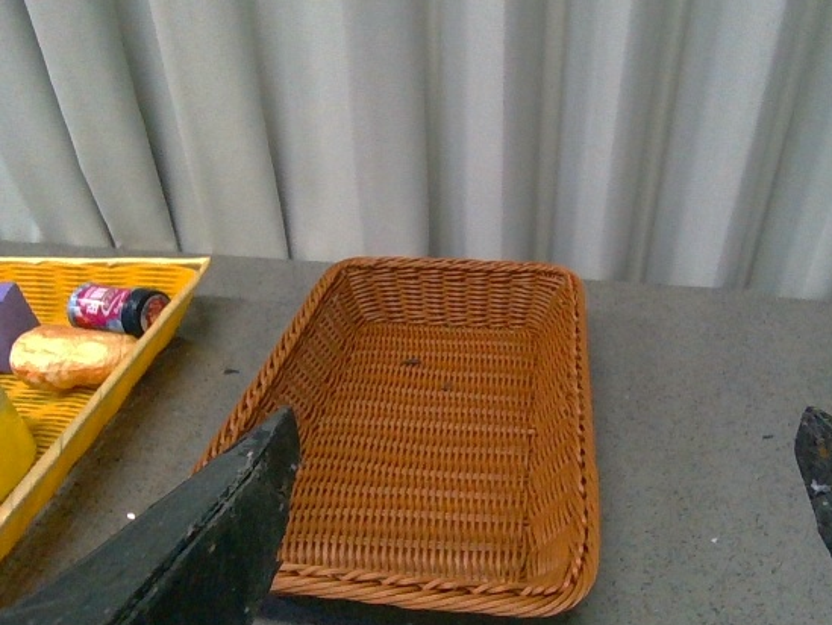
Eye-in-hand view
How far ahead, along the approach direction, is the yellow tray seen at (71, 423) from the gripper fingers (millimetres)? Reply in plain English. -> Estimated 235 mm.
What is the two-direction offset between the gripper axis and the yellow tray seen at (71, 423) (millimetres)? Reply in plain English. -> The offset is 296 mm to the left and 221 mm down.
